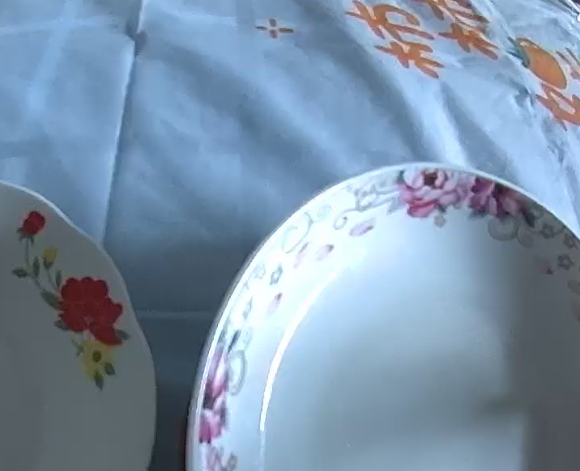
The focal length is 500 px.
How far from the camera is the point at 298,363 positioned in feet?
0.475

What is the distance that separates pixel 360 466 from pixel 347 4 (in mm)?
287

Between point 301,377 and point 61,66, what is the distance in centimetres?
20.5

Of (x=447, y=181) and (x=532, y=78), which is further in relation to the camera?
(x=532, y=78)

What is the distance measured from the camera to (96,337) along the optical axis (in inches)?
5.55

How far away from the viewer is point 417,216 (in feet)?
0.546

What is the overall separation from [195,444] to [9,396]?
0.279 feet

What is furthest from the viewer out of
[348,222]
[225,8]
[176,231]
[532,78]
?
[532,78]

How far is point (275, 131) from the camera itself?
23.1 centimetres

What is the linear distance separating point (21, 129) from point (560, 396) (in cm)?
25.9

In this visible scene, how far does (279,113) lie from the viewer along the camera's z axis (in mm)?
238

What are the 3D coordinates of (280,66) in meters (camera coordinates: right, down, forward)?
(-0.003, -0.093, 0.259)

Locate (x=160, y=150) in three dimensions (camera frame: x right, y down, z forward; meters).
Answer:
(-0.055, -0.039, 0.213)

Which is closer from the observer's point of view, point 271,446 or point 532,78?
point 271,446

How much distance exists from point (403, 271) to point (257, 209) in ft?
0.226

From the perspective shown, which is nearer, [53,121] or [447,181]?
[447,181]

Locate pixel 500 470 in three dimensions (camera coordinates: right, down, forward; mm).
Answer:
(78, 78, 152)

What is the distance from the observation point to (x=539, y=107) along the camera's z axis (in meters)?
0.304

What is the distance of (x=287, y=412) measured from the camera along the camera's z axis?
138 mm

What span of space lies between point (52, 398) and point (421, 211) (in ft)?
0.454

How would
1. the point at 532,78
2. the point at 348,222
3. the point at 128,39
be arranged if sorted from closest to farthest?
the point at 348,222 < the point at 128,39 < the point at 532,78

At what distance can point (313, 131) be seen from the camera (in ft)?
0.775

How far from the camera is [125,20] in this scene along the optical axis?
0.866ft
